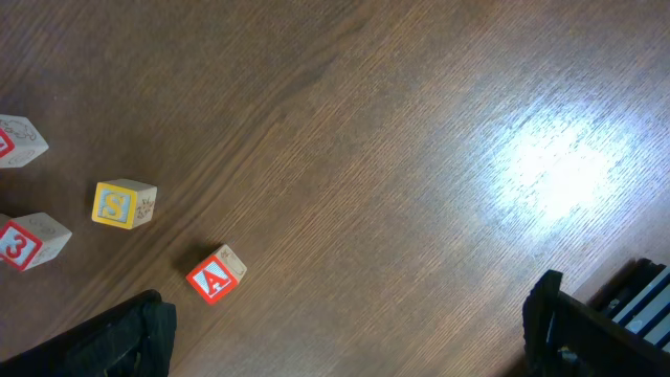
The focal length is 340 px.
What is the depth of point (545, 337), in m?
0.08
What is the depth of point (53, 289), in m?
0.29
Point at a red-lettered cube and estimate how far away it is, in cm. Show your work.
Pixel: (215, 278)
Edge pixels: (205, 260), (230, 290)
Size in pixels = √((230 - 205)² + (290 - 260)²) = 39 px
Real size ≈ 3.0 cm
Depth = focal length · real size / size in pixels = 340 · 3.0 / 39 = 26.2 cm
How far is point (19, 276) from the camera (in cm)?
28.9
